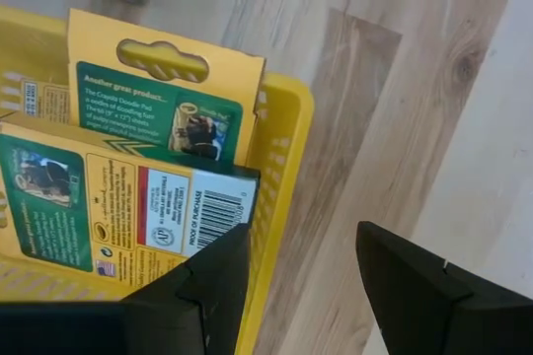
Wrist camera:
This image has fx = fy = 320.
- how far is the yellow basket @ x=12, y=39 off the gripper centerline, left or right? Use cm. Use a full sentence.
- Seen from the wrist camera, the yellow basket @ x=12, y=39 is offset from the fingertips by 11.3 cm to the left.
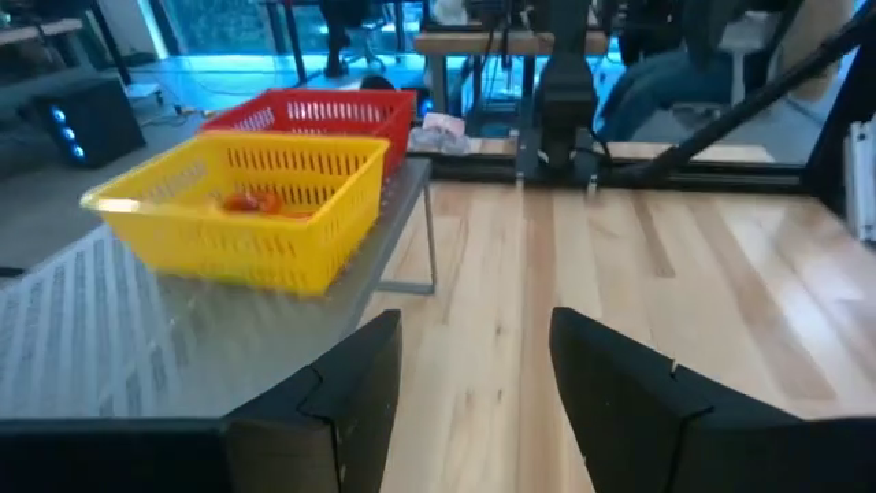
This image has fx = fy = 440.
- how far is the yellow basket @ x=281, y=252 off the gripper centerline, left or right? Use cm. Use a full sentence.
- Seen from the wrist camera, the yellow basket @ x=281, y=252 is offset from the fingertips by 9.5 cm to the left.
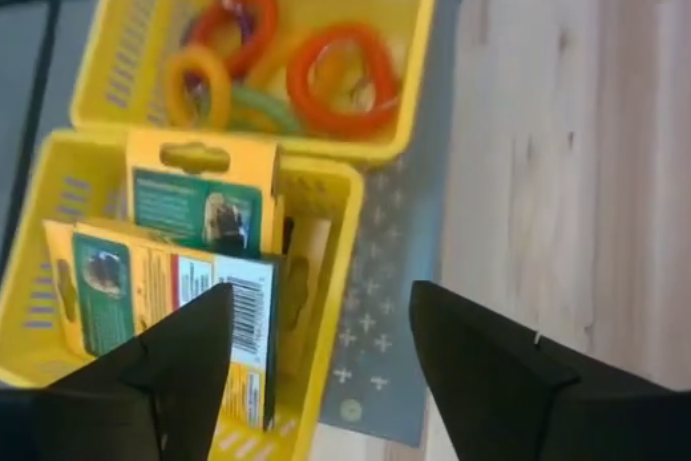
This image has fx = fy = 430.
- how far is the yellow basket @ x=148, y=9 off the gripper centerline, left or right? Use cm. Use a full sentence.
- Seen from the wrist camera, the yellow basket @ x=148, y=9 is offset from the fingertips by 8.2 cm to the left.
